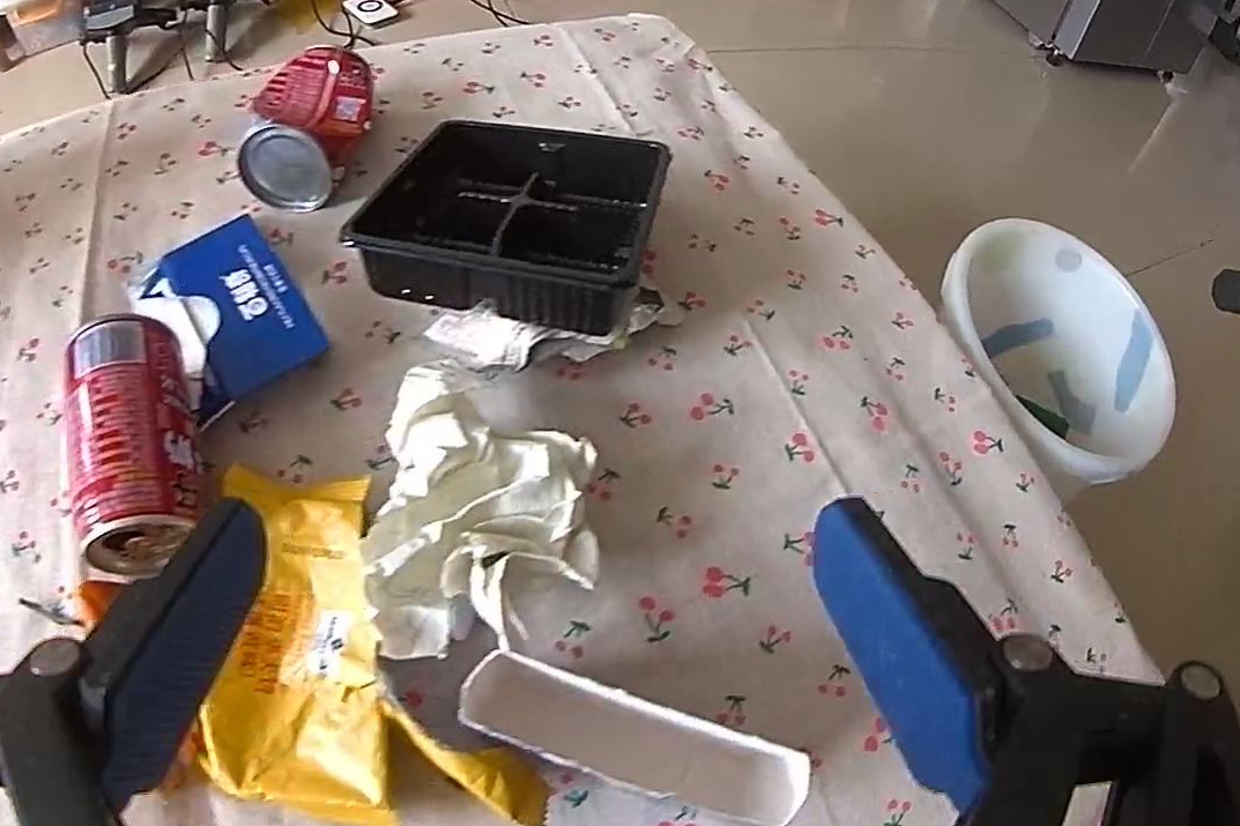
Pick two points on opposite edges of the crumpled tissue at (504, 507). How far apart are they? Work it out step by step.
Real span ≈ 6.4 cm
Endpoints: (377, 511), (585, 506)
Span in the image = sqrt((585 - 377)^2 + (511 - 506)^2) = 208 px
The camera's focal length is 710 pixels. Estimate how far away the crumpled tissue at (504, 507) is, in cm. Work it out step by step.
Distance = focal length * real span / span in the image = 710 * 6.4 / 208 = 21.8 cm
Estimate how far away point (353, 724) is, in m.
0.187
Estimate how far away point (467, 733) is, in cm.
20.4
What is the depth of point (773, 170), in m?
0.395
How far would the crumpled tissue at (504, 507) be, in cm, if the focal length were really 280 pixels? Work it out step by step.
Distance = focal length * real span / span in the image = 280 * 6.4 / 208 = 8.6 cm
